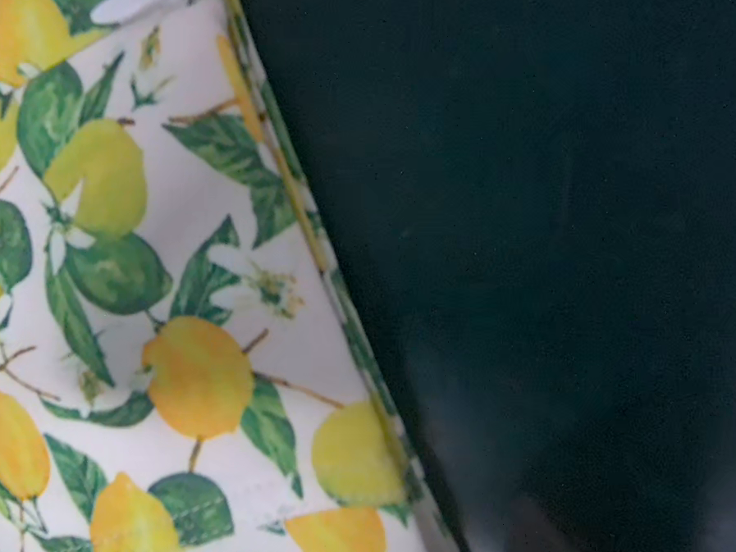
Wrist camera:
[request] Work out how far pixel (488, 161) is from the camera's viewpoint. Answer in cm.
[reply] about 10.2 cm
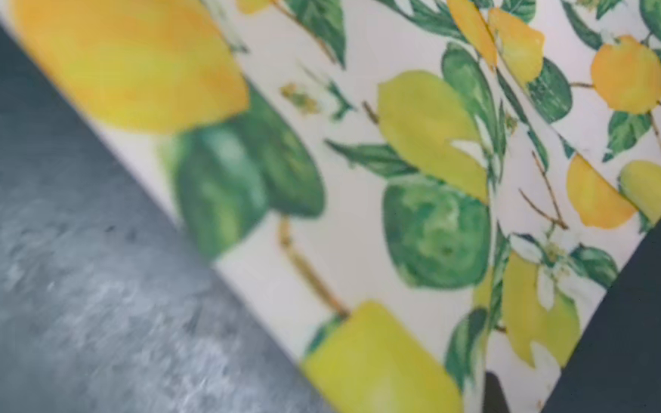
[request] Work out how far pixel (629, 161) is from the camera's viewpoint. Answer in cm.
[reply] about 13.9 cm
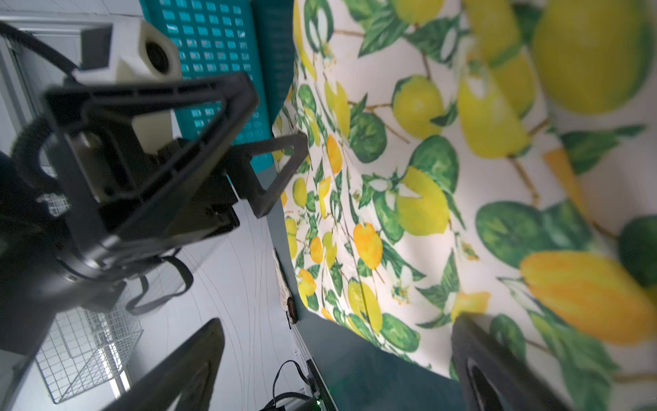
[request] Work out how far pixel (200, 258) is from the camera's viewpoint. Answer in cm.
[reply] about 60.2 cm
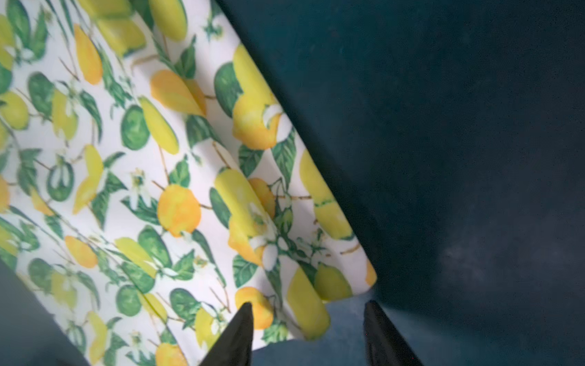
[request] Work out how far pixel (197, 310) is from the camera's viewpoint. Answer in cm.
[reply] about 12.2 cm
